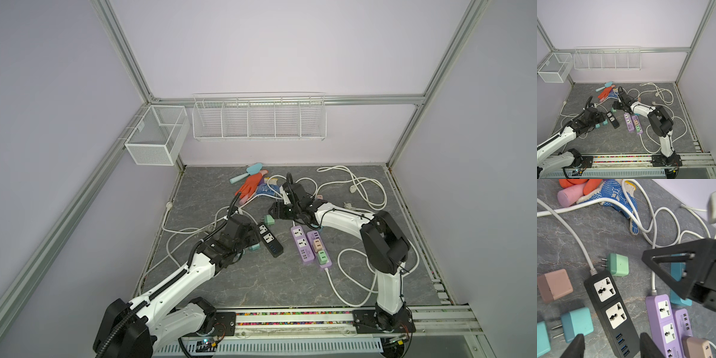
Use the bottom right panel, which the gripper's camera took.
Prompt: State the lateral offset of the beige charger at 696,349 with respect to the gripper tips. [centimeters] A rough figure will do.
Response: From here, 18 cm to the right.

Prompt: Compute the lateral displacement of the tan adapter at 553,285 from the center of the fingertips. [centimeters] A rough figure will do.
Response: 9 cm to the left, more or less.

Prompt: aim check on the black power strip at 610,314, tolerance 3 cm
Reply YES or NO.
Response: NO

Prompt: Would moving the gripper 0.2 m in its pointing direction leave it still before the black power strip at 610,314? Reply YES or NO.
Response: NO

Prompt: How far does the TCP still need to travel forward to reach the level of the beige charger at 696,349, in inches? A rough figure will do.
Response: Still 3 in.

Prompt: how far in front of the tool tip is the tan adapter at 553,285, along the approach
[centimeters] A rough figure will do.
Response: Still 9 cm.

